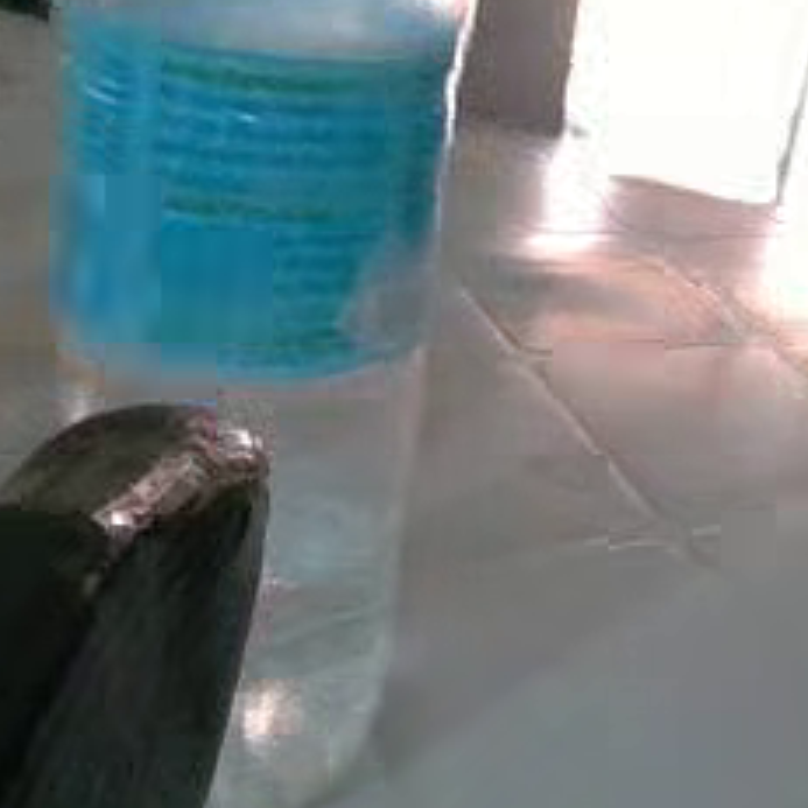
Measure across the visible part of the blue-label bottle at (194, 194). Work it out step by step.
Physical size ~ 5.3 cm
Opposite edges: (54, 194), (438, 194)
Size in pixels = 438 - 54 = 384 px
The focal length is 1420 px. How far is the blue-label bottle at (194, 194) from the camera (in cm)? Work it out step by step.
Distance from the camera = focal length * physical size / size in pixels = 1420 * 5.3 / 384 = 19.6 cm
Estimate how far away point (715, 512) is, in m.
0.40
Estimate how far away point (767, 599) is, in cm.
35.5
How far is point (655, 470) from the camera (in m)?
0.42
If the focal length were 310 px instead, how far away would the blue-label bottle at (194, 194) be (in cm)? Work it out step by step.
Distance from the camera = focal length * physical size / size in pixels = 310 * 5.3 / 384 = 4.3 cm
